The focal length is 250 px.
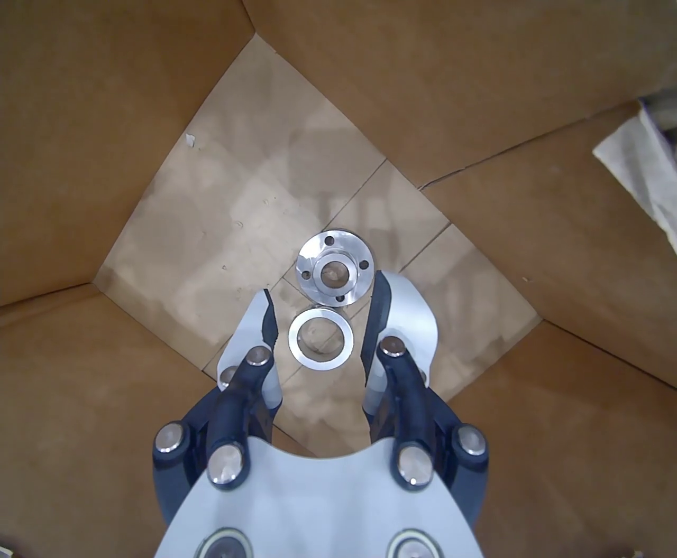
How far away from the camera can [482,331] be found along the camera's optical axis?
0.202 meters

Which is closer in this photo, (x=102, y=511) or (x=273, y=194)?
(x=102, y=511)

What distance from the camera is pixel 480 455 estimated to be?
0.067 meters

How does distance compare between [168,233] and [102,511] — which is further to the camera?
[168,233]

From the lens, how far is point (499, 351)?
0.671 feet

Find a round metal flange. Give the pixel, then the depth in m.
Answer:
(334, 274), 0.199 m

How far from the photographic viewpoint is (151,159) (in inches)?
7.05

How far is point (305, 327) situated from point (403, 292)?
128mm

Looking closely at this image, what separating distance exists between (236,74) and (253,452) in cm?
22.9

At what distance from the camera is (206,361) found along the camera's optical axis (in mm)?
222

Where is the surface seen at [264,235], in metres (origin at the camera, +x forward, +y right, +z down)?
(0.199, -0.051, -0.037)

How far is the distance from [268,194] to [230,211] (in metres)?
0.032

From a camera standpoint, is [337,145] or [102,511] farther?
[337,145]

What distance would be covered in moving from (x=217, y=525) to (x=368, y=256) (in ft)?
0.539

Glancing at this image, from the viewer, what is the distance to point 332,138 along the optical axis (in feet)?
0.598

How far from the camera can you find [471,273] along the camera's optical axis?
195mm

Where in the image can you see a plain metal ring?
(321, 338)

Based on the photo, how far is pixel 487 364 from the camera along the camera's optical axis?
207mm

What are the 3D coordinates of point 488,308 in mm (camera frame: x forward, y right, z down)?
(199, 125, 19)
